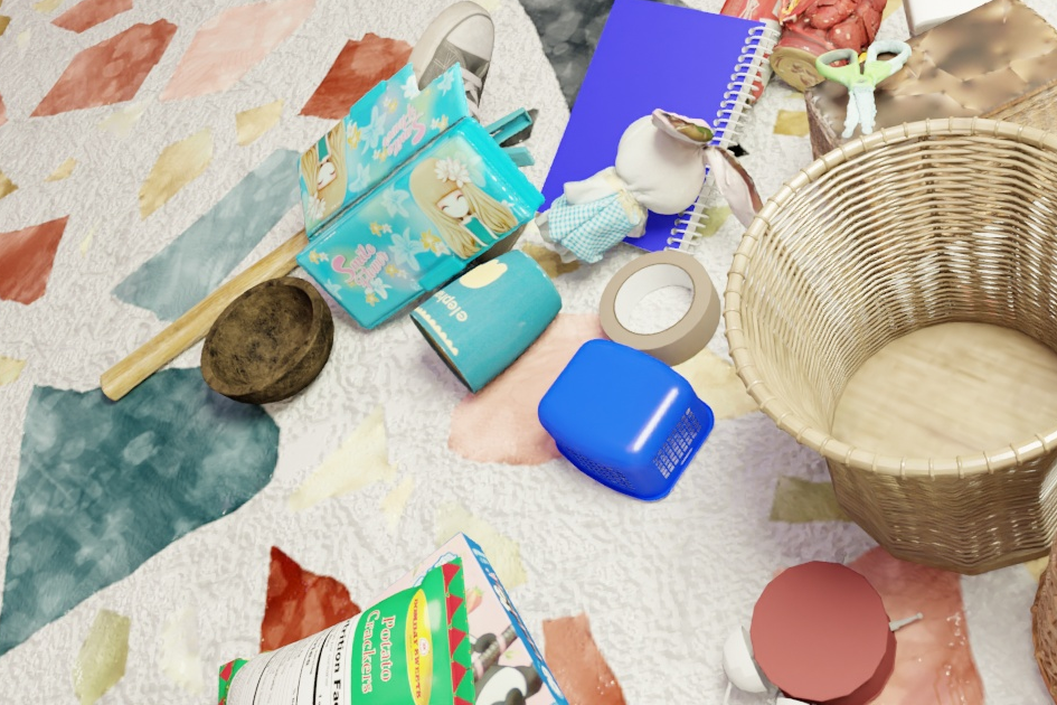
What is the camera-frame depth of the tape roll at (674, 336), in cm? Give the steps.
Edge pixels: (598, 307), (720, 307)
Actual size parallel to the image plane ≈ 9.7 cm
Apparent size = 720 - 598 = 122 px
Focal length ≈ 1030 px
Depth = focal length * actual size / apparent size = 1030 * 9.7 / 122 = 81.9 cm
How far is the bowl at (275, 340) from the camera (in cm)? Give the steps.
Edge pixels: (204, 340), (333, 340)
Actual size parallel to the image plane ≈ 11.5 cm
Apparent size = 333 - 204 = 129 px
Depth = focal length * actual size / apparent size = 1030 * 11.5 / 129 = 91.8 cm
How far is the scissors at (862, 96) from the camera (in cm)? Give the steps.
Edge pixels: (869, 45), (869, 134)
Actual size parallel to the image plane ≈ 6.0 cm
Apparent size = 134 - 45 = 89 px
Depth = focal length * actual size / apparent size = 1030 * 6.0 / 89 = 69.4 cm
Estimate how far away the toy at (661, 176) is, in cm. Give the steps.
Edge pixels: (536, 223), (746, 171)
Actual size parallel to the image plane ≈ 17.5 cm
Apparent size = sqrt((746 - 536)^2 + (223 - 171)^2) = 216 px
Depth = focal length * actual size / apparent size = 1030 * 17.5 / 216 = 83.4 cm
